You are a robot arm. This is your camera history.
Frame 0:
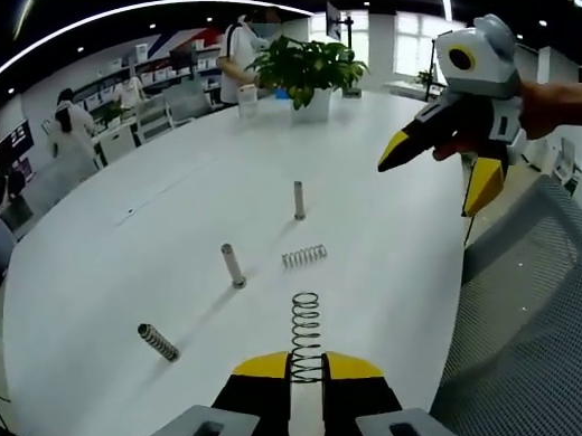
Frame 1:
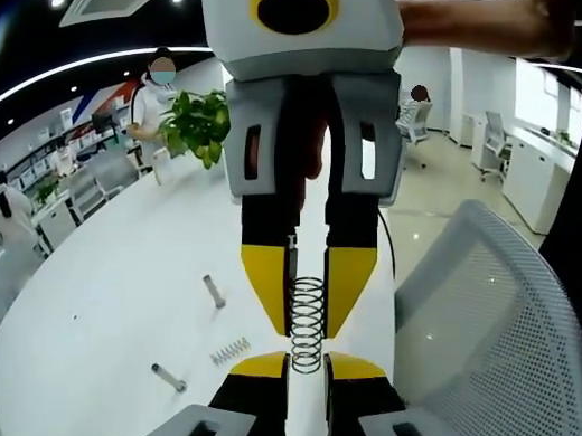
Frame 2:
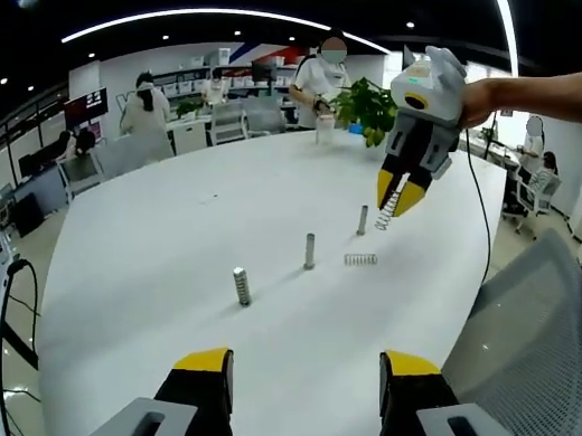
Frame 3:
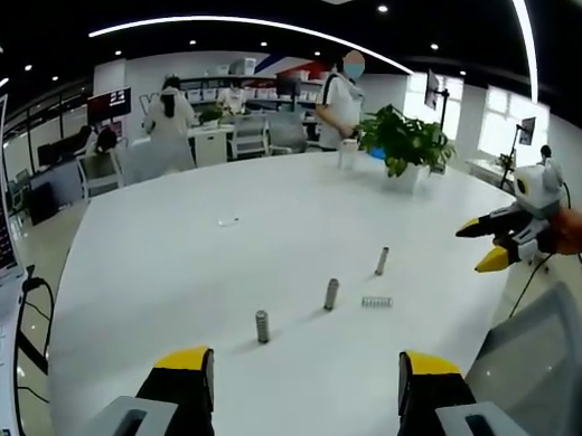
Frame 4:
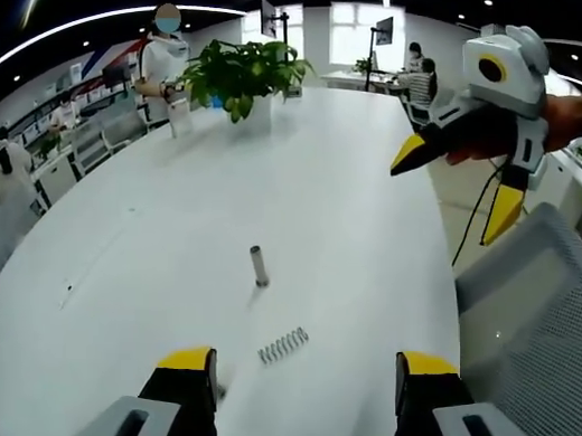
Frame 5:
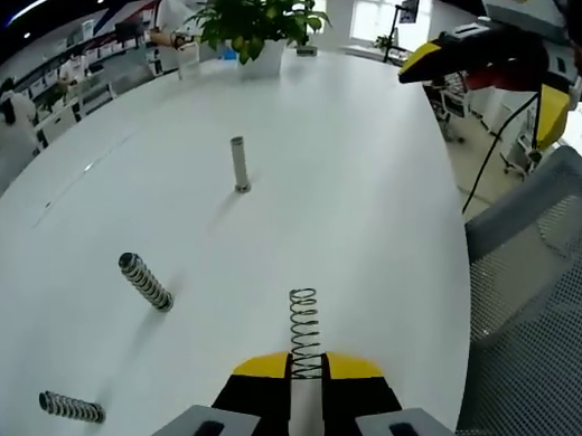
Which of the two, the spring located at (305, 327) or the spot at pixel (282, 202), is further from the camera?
the spot at pixel (282, 202)

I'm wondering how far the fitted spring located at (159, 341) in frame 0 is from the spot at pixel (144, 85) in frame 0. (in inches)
233.3 inches

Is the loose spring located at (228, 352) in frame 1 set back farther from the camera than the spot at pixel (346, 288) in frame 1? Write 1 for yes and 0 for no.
1

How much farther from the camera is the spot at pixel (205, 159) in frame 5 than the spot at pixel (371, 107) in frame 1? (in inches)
7.7 inches

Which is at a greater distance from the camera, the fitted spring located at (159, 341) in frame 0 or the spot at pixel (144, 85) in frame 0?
the spot at pixel (144, 85) in frame 0

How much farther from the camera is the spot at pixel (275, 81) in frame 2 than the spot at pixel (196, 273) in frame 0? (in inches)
145.7 inches

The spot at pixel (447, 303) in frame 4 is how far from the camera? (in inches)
9.0 inches

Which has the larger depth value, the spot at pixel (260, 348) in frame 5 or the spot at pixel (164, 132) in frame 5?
the spot at pixel (164, 132) in frame 5

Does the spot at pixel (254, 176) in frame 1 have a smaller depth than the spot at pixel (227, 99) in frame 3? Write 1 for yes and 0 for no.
1

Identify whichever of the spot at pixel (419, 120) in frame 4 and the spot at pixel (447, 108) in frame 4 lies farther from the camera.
the spot at pixel (419, 120) in frame 4

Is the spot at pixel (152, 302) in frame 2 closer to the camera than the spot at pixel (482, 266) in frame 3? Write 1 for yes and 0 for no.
0

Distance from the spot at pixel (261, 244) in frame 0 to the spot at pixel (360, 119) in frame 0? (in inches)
28.9 inches

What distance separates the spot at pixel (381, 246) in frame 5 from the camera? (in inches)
7.7 inches

